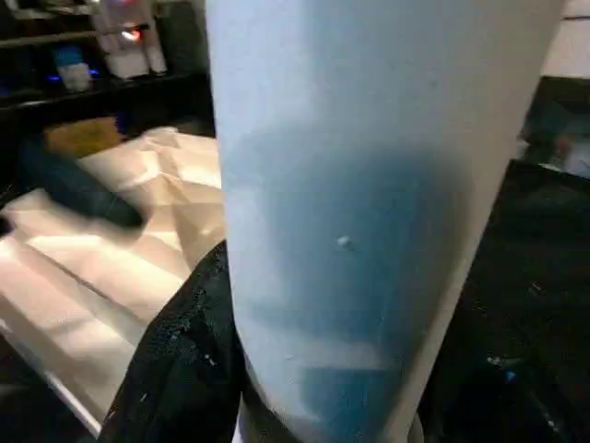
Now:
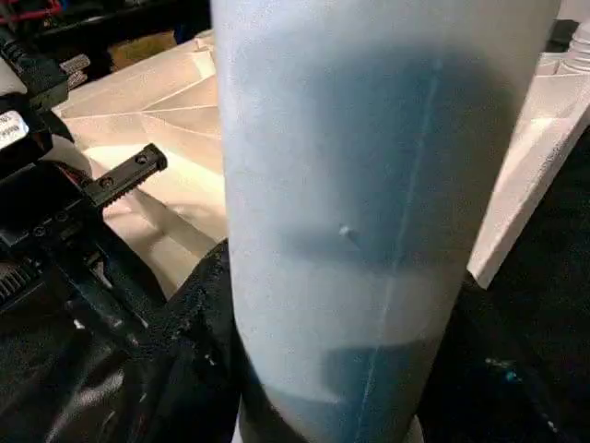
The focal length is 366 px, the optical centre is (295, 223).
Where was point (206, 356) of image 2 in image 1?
on the gripper
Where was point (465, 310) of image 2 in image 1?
on the gripper
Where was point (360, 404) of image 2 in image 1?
on the gripper
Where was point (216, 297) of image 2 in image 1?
on the gripper
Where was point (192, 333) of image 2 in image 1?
on the gripper
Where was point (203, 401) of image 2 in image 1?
on the gripper
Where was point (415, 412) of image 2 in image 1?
on the gripper
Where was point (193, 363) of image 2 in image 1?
on the gripper
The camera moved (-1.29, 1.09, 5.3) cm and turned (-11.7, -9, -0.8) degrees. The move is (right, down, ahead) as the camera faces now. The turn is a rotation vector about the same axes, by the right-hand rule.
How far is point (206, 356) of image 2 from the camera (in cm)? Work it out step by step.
Match in image 1: it moves with the camera, so can't triangulate
Depth by eye ≈ 6.5 cm
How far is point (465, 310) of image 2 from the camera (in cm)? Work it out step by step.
Match in image 1: it moves with the camera, so can't triangulate
Depth by eye ≈ 7.0 cm
